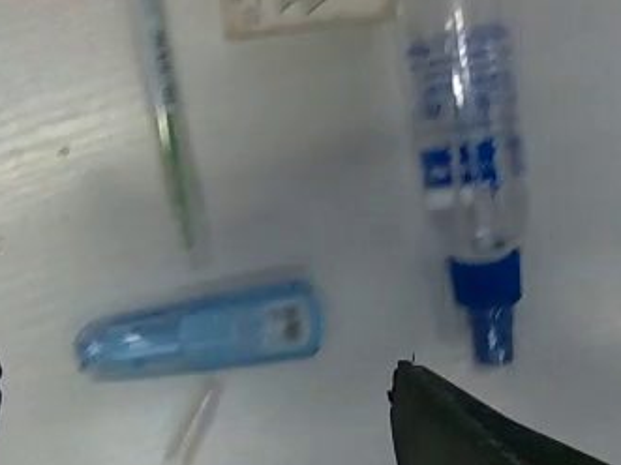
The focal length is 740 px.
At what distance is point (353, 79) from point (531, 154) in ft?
0.221

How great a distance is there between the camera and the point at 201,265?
25.3 centimetres

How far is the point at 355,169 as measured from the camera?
25.7cm

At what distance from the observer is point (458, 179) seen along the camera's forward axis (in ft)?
0.794

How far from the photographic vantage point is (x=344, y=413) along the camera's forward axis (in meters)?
0.270

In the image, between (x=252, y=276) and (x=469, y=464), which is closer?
(x=469, y=464)

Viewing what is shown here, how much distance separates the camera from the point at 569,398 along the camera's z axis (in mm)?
283

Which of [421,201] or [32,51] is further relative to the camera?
[421,201]

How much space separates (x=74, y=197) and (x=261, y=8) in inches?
3.40

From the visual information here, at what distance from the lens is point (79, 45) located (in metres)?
0.237

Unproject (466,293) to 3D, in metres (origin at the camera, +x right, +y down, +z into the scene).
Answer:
(0.050, 0.021, 0.250)

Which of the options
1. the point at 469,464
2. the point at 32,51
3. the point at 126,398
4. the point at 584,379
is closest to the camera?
the point at 469,464

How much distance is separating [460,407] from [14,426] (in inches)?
7.63

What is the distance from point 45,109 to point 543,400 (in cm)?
20.6

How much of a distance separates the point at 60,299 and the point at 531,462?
193 millimetres

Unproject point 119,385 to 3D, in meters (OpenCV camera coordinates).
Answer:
(-0.069, 0.055, 0.255)

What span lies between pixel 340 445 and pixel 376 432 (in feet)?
0.046

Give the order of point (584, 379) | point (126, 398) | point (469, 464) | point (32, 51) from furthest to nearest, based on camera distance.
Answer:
point (584, 379), point (126, 398), point (32, 51), point (469, 464)

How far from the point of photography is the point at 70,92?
0.238 metres

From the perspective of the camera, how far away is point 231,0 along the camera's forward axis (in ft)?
0.752

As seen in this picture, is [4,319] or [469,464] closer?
[469,464]

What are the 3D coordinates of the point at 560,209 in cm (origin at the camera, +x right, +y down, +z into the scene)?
(8.6, -0.8, 27.1)

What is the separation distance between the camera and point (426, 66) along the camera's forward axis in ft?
0.777
